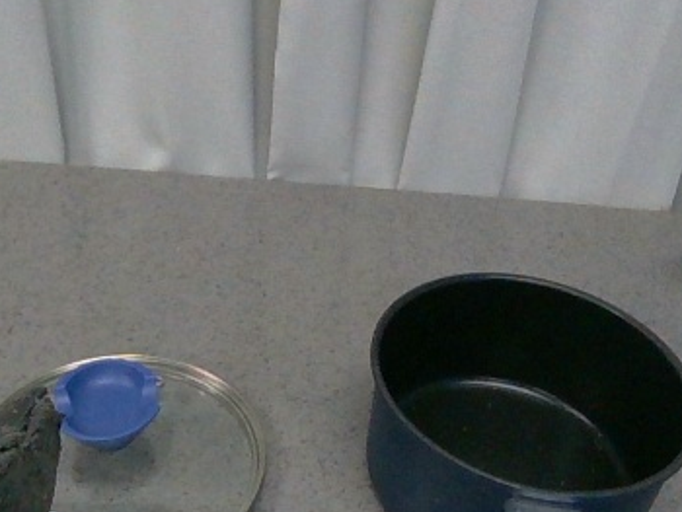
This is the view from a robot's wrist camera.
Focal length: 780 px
Pixel x=34, y=283 nearer to the lens than pixel x=6, y=127?
yes
quick check: pixel x=433, y=292 or pixel x=575, y=113 closer to cam? Tell me briefly.
Depth-wise, of pixel x=433, y=292 and pixel x=575, y=113, the nearer is pixel x=433, y=292.
Of pixel x=154, y=26 and pixel x=197, y=388, which lies nearer to the camera? Tell me briefly.
Of pixel x=154, y=26 and pixel x=197, y=388, nearest the camera position is pixel x=197, y=388.
What is the distance between the camera and pixel x=304, y=102? No need to be exact. Tell me briefly.
The distance from the camera to pixel x=304, y=102 is 69 centimetres.
Q: distance between pixel x=433, y=292 and pixel x=6, y=127? No need to be exact. Tell me briefly.
Taking depth into account, pixel x=433, y=292 and pixel x=6, y=127 are 47 centimetres apart.
